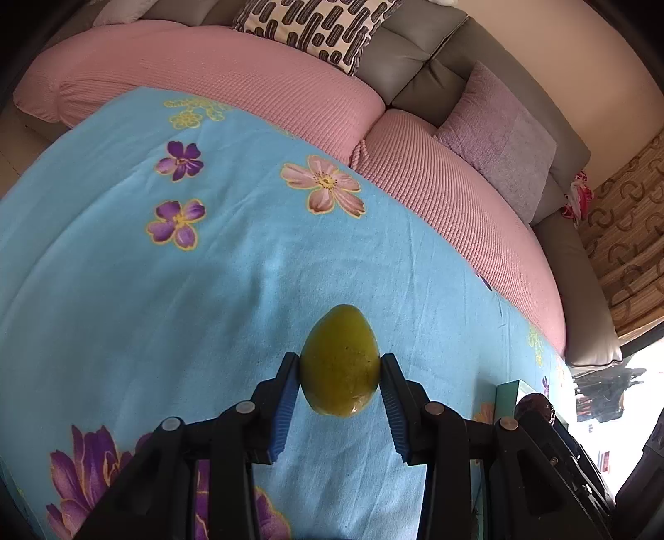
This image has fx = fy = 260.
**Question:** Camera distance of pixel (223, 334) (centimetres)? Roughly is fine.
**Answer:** about 14 centimetres

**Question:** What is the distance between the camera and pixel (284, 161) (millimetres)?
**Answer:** about 215 millimetres

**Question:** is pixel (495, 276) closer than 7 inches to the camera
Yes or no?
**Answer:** no

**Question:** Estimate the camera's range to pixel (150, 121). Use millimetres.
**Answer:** about 154 millimetres

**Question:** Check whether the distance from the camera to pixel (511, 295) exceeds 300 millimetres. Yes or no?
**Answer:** yes

